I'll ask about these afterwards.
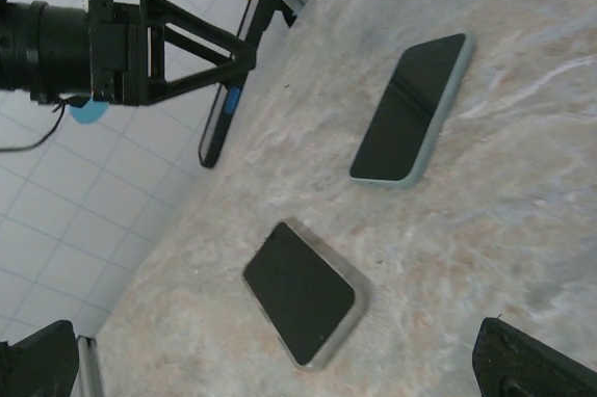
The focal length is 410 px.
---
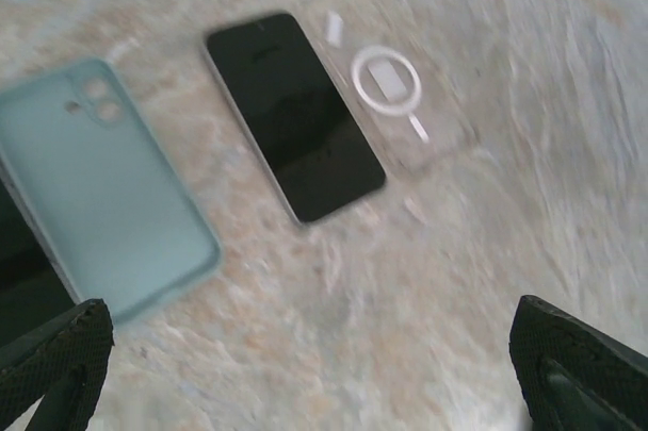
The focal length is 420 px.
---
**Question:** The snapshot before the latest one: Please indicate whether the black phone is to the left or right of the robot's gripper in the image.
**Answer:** Right.

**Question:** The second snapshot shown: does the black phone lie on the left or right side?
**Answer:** Left.

